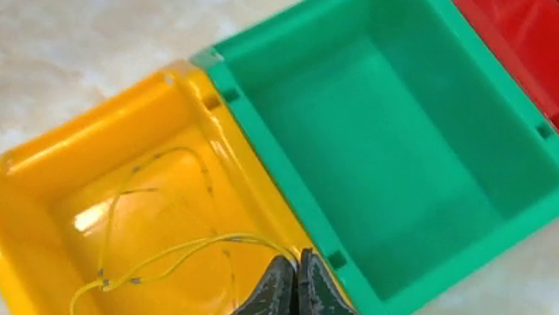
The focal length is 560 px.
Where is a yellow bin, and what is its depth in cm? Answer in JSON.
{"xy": [160, 164], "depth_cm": 31.9}
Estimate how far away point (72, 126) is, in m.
0.283
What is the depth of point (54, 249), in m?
0.282
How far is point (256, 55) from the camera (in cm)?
30.3
